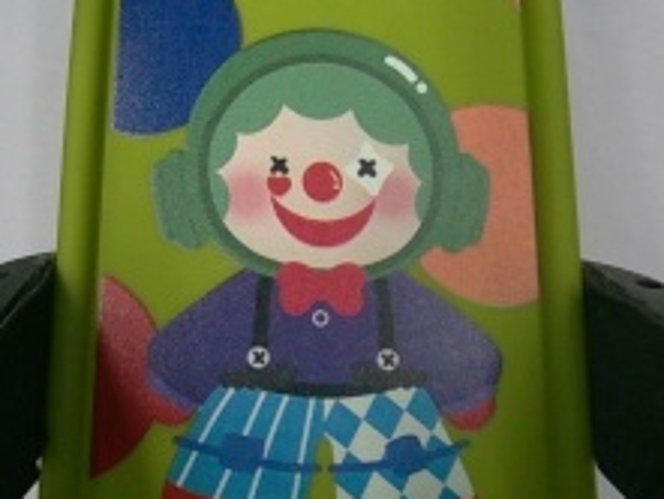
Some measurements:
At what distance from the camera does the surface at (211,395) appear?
7.8 centimetres

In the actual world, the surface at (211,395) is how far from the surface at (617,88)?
16.3 centimetres

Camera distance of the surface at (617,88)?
19.5 centimetres

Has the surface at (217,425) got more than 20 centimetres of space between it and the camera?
no

